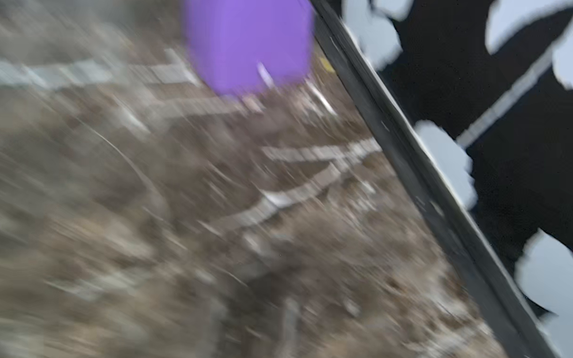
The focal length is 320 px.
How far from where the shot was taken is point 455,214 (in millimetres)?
311

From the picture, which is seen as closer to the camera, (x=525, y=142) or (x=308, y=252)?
(x=308, y=252)

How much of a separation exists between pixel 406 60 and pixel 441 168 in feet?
0.427

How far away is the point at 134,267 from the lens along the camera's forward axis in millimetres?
226

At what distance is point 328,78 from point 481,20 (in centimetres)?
15.2

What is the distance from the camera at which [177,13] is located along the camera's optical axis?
37.6 cm

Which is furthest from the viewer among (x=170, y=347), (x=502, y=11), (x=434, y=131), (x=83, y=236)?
(x=434, y=131)

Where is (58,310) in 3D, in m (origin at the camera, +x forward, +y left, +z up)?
(0.205, 0.147, -0.080)

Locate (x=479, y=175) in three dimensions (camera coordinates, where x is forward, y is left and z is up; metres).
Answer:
(0.336, -0.207, 0.002)

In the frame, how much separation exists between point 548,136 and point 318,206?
20.7 centimetres

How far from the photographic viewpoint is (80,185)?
25.2cm

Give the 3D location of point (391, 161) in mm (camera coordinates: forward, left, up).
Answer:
(324, -108, 15)

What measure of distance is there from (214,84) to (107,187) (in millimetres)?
127

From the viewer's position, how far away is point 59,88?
0.297m

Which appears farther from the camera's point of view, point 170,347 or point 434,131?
point 434,131

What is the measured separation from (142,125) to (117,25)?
0.129 meters

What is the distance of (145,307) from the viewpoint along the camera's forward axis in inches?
8.39

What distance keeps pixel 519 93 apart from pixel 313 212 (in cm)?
21.3

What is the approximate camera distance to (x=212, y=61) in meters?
0.292

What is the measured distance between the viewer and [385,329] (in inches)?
9.01

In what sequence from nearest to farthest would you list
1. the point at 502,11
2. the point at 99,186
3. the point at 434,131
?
the point at 99,186
the point at 502,11
the point at 434,131

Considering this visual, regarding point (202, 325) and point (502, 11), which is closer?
point (202, 325)

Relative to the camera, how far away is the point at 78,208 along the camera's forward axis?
24.2 centimetres
